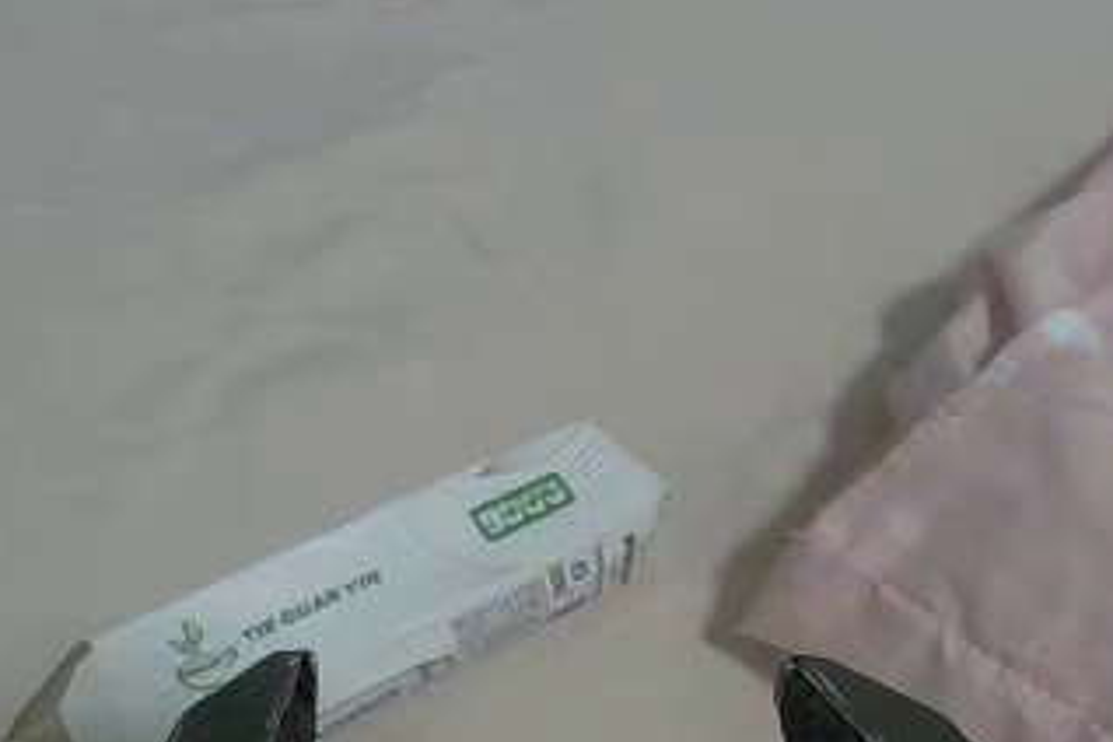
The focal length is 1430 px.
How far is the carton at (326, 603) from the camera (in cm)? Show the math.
Actual size ≈ 4.2 cm
Endpoints: (300, 544), (374, 707)
Apparent size = sqrt((374 - 300)^2 + (707 - 544)^2) = 179 px
Distance = focal length * actual size / apparent size = 1430 * 4.2 / 179 = 33.6 cm
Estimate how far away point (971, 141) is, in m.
0.453
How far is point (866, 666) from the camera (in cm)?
31.0
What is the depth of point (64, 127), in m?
0.450
